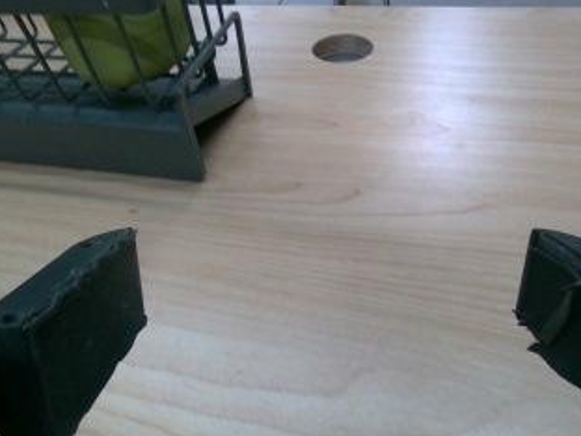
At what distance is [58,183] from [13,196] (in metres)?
0.03

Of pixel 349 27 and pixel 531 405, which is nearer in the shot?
pixel 531 405

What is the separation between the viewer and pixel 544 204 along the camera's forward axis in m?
0.21

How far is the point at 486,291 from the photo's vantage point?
0.18 m

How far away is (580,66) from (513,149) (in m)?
0.12

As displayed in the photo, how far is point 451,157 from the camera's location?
237 millimetres

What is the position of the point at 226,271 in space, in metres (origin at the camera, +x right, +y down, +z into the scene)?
(-0.032, 0.026, 0.199)

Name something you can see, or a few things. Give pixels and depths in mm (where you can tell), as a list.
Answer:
- wire basket (60, 135)
- green bottle (125, 41)
- table (459, 161): 233 mm

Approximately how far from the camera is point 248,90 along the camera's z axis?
0.30 meters

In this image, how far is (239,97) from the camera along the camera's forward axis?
0.950 ft

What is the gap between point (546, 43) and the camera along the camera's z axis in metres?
0.31

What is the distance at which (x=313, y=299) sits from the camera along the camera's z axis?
0.604 feet

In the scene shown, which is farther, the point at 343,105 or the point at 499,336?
the point at 343,105

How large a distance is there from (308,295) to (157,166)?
124 millimetres

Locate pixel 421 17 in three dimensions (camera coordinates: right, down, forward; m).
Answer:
(0.119, -0.181, 0.362)

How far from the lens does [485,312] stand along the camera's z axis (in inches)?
6.77

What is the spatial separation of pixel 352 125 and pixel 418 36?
5.35 inches

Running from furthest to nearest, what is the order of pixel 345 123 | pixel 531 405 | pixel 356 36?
1. pixel 356 36
2. pixel 345 123
3. pixel 531 405
